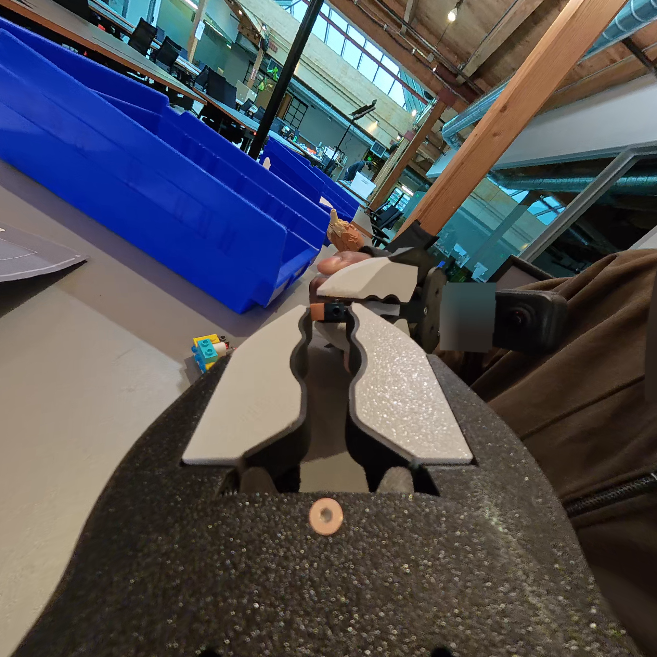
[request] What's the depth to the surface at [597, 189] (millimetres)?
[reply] 2406 millimetres
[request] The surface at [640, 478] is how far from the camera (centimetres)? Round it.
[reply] 20 centimetres
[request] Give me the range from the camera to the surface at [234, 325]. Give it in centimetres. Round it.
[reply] 26 centimetres
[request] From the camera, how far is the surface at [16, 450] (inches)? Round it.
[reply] 5 inches
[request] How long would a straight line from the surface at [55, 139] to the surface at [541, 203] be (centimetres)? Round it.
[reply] 570 centimetres
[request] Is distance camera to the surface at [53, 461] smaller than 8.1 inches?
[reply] Yes
